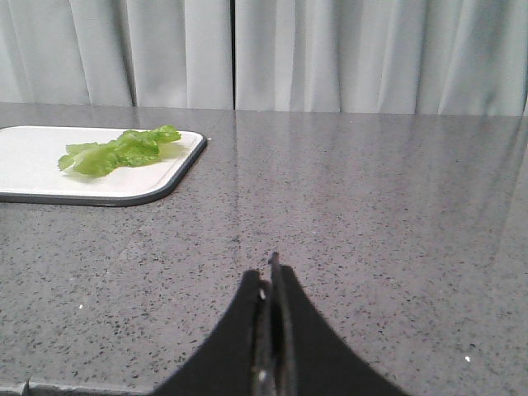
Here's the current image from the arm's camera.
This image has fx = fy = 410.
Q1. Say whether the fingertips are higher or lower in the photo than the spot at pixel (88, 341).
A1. higher

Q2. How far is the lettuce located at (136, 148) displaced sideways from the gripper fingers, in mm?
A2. left by 152 millimeters

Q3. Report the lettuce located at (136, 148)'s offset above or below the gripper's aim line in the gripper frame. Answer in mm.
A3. down by 53 millimeters

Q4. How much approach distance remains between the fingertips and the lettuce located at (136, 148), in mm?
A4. 363 millimeters

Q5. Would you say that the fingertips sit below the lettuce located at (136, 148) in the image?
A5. yes

